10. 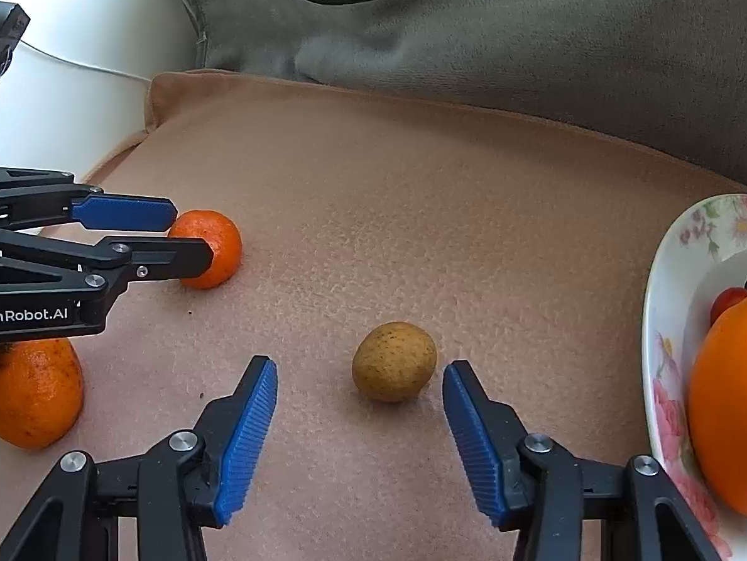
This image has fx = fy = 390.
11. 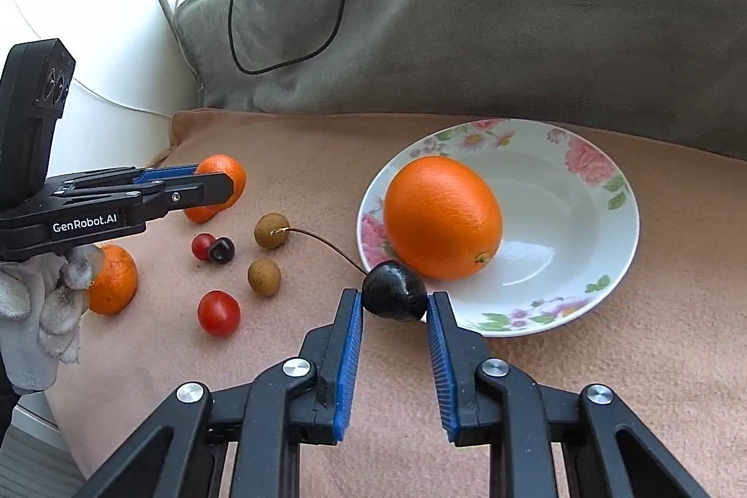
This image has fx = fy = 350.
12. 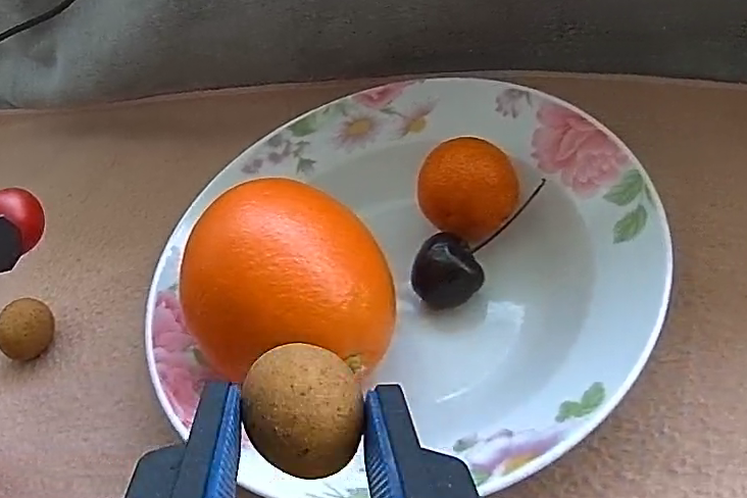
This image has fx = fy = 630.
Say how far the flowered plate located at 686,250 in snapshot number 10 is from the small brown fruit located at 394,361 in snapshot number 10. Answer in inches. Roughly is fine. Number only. 5
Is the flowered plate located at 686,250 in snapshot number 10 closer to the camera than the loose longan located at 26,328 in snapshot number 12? Yes
